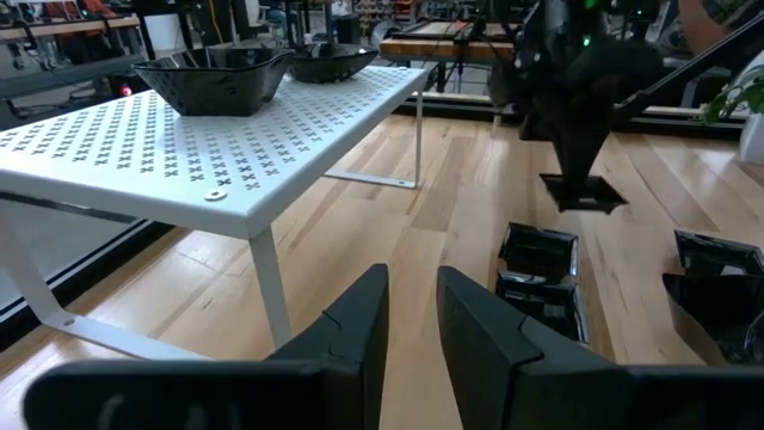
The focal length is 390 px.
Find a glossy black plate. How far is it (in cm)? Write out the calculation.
Position in the image: (216, 83)
Opposite edges: (146, 81), (279, 81)
Span in pixels = 279 − 146 = 133 px
Real span ≈ 9.2 cm
Distance = focal length × real span ÷ span in pixels = 390 × 9.2 ÷ 133 = 27.0 cm
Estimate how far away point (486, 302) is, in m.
0.08
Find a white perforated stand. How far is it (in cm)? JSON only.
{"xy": [208, 173], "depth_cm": 19.1}
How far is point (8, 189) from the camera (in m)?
0.20
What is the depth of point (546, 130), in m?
0.37
